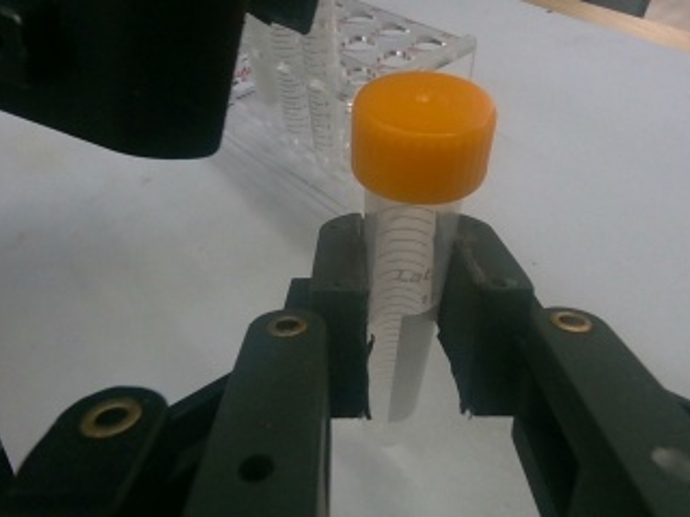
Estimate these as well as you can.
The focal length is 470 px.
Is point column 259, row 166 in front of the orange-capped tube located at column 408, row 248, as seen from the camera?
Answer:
No
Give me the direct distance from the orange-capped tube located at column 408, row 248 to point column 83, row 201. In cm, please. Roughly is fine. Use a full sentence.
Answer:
Taking depth into account, the orange-capped tube located at column 408, row 248 and point column 83, row 201 are 25 centimeters apart.
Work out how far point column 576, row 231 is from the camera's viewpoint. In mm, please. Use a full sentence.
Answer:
Looking through the camera, point column 576, row 231 is about 232 millimeters away.
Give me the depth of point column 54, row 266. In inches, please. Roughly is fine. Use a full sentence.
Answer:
The depth of point column 54, row 266 is 9 inches.
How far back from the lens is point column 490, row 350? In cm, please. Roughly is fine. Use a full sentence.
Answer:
Measured from the camera, point column 490, row 350 is 7 centimeters away.
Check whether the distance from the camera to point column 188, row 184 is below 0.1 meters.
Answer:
No
